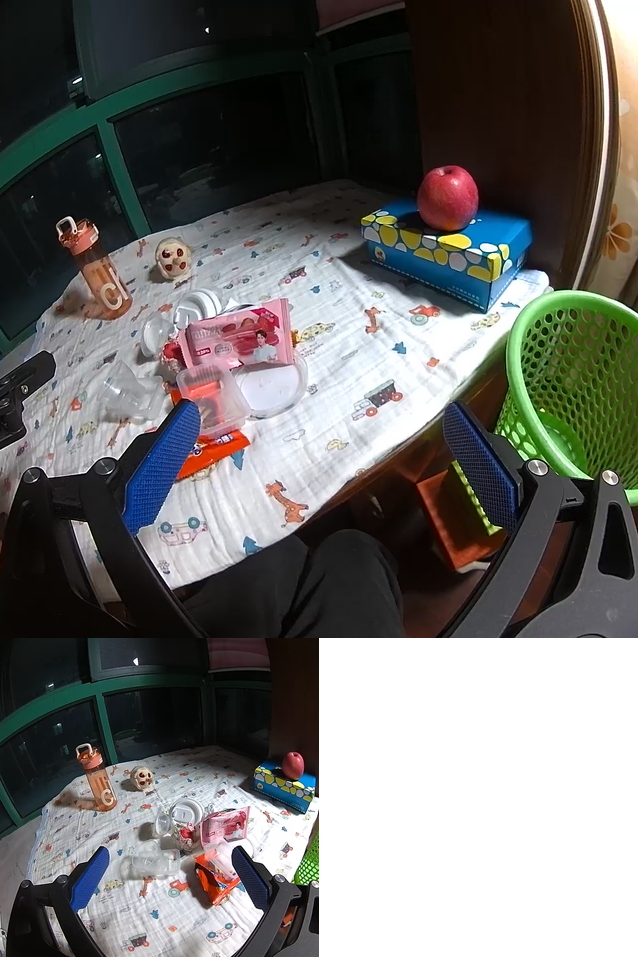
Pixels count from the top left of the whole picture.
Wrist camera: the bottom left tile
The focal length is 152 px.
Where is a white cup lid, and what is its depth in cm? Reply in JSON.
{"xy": [185, 811], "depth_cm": 37.0}
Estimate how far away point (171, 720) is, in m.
0.731
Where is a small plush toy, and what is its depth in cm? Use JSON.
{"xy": [141, 778], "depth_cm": 53.3}
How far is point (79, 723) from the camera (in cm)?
50.2
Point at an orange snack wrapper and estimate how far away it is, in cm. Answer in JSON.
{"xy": [215, 879], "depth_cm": 23.4}
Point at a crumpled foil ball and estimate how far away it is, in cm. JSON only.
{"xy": [185, 838], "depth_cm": 31.2}
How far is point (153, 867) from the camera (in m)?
0.307
